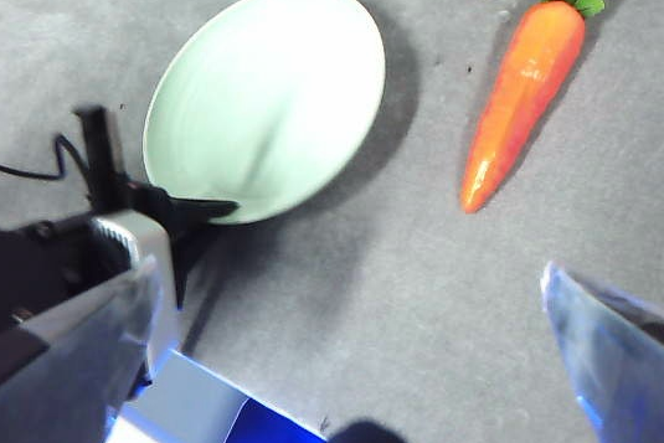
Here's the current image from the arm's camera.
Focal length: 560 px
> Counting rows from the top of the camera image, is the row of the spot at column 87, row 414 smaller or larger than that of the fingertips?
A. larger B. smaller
A. larger
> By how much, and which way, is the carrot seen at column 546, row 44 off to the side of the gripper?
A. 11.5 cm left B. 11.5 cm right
B. 11.5 cm right
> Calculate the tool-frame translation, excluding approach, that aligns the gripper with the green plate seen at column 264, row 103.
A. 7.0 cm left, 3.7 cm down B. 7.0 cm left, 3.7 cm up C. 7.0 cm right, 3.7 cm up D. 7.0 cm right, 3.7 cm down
A. 7.0 cm left, 3.7 cm down
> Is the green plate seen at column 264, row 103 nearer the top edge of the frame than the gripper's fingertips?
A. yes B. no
A. yes
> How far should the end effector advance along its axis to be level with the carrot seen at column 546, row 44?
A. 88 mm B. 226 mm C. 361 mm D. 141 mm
B. 226 mm
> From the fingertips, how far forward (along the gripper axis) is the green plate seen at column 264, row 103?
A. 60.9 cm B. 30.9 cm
B. 30.9 cm
